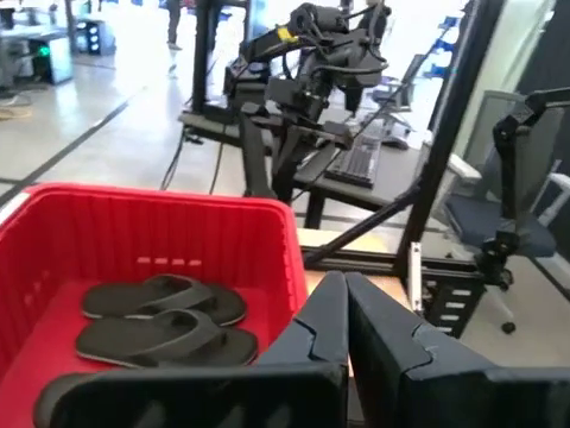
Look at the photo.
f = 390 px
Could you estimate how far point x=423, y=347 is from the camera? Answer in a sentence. The distance from the camera to point x=423, y=347 is 0.06m.
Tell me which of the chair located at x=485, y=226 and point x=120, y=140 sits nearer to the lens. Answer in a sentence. The nearer to the camera, of the chair located at x=485, y=226 and point x=120, y=140, is the chair located at x=485, y=226.
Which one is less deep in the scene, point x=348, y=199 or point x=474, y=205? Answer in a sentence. Of point x=474, y=205 and point x=348, y=199, the one nearer the lens is point x=348, y=199.
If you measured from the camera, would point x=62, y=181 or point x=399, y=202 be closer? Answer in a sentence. Point x=62, y=181 and point x=399, y=202 differ in depth, and the closer of them is point x=399, y=202.
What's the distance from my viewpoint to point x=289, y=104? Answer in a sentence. The camera is separated from point x=289, y=104 by 0.56m.
